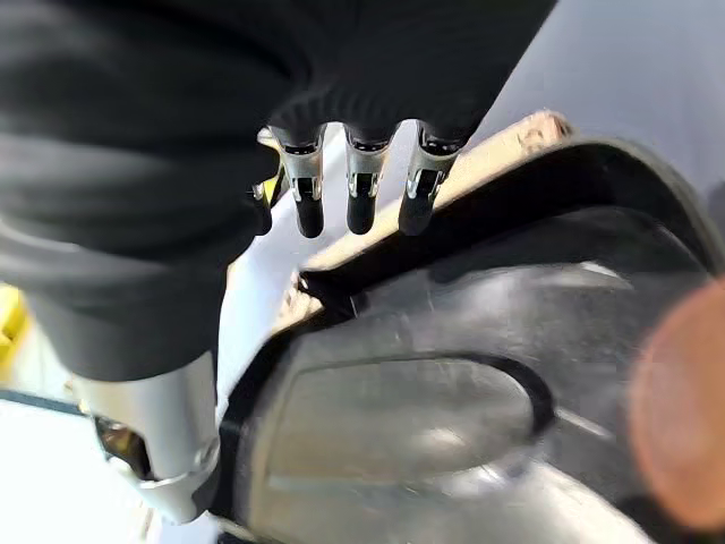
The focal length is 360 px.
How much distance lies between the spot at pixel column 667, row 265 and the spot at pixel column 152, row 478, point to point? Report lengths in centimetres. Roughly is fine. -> 23cm
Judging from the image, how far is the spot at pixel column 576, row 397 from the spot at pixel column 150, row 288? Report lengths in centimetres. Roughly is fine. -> 20cm
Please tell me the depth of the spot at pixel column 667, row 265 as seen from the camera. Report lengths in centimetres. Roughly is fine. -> 17cm
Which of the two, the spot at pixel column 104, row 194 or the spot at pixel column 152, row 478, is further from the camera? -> the spot at pixel column 152, row 478
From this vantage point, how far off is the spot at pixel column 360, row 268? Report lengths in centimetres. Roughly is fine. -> 31cm
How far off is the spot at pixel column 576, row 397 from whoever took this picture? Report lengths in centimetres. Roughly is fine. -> 18cm
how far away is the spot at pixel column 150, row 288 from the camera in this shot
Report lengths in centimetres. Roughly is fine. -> 6cm
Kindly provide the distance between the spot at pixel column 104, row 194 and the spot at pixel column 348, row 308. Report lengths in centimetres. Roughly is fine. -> 28cm
